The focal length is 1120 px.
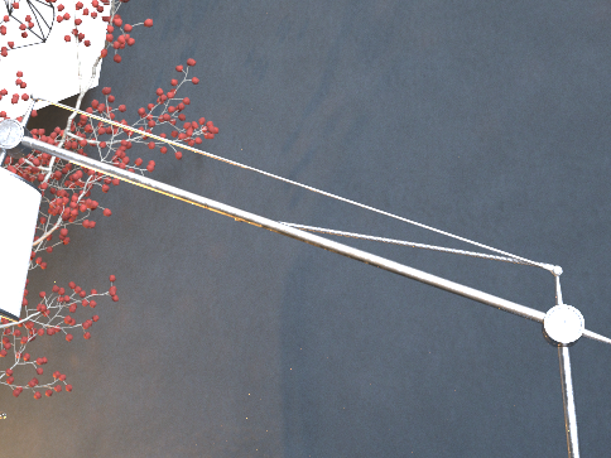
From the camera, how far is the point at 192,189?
140 centimetres

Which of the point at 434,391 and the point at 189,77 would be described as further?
the point at 189,77

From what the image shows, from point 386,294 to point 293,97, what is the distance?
0.91 feet

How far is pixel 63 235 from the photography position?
1.16 m

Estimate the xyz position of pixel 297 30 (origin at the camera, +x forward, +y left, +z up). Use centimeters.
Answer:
(134, 1, 24)

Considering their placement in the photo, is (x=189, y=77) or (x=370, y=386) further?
(x=189, y=77)

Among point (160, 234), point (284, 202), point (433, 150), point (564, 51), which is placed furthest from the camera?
point (160, 234)

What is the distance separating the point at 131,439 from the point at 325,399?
30 cm

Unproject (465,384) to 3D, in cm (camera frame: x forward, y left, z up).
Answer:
(111, -15, -15)

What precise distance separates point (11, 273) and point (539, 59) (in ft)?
1.97

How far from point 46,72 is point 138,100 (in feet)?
0.43

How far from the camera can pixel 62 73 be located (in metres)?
1.43

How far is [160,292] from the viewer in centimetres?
140

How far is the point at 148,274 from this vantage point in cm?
142

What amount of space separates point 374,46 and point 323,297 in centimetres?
28

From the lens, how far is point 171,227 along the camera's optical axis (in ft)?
4.63

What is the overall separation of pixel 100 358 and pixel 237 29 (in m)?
0.46

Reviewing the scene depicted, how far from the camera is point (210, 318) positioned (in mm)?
1340

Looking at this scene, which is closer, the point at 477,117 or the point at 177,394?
the point at 477,117

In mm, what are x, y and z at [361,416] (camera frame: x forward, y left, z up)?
(1179, -57, -194)

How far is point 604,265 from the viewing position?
1046 mm

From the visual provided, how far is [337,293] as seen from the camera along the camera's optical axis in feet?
4.02

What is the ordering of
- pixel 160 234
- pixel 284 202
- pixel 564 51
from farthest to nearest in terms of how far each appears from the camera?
1. pixel 160 234
2. pixel 284 202
3. pixel 564 51
